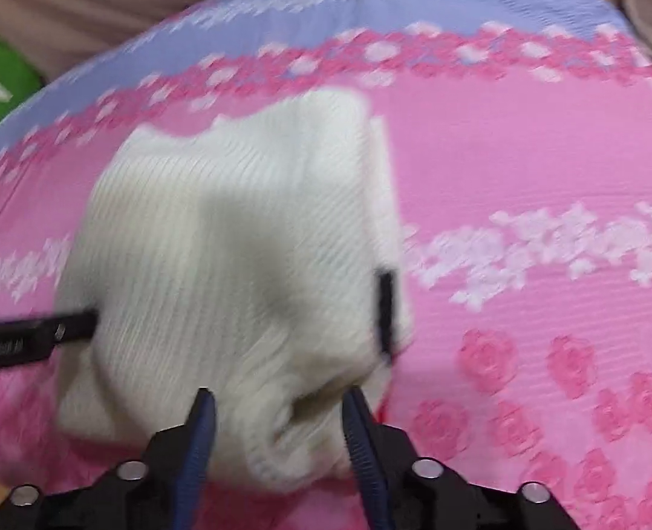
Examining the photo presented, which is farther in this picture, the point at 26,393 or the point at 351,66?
the point at 351,66

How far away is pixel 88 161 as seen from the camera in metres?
0.39

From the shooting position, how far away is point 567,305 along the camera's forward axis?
201 mm

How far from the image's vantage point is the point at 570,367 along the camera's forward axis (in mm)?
183

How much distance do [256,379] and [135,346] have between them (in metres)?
0.08

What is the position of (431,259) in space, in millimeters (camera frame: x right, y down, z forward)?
(69, -4, 235)

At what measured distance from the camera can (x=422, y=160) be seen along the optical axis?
279 mm

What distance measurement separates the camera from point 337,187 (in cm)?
18.8

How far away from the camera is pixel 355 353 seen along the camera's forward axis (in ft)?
0.50

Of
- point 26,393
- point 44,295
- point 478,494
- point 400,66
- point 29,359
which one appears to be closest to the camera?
point 478,494

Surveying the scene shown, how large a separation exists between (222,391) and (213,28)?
53.9 centimetres

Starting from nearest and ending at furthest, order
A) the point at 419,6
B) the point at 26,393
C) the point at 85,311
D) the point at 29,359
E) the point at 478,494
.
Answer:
the point at 478,494, the point at 29,359, the point at 85,311, the point at 26,393, the point at 419,6

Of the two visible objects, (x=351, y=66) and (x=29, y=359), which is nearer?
(x=29, y=359)

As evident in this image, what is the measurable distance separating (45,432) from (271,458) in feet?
0.75

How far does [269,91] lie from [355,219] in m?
0.26

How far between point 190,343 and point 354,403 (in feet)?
0.35

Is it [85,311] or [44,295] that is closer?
[85,311]

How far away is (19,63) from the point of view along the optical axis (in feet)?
1.81

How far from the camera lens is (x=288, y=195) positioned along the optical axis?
0.19 metres

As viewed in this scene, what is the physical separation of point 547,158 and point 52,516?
35.4 cm

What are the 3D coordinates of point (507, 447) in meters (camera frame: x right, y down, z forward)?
(0.104, 0.096, 0.169)

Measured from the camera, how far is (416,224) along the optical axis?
0.820 ft

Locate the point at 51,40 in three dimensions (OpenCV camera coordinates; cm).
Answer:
(-57.6, -52.6, 54.0)
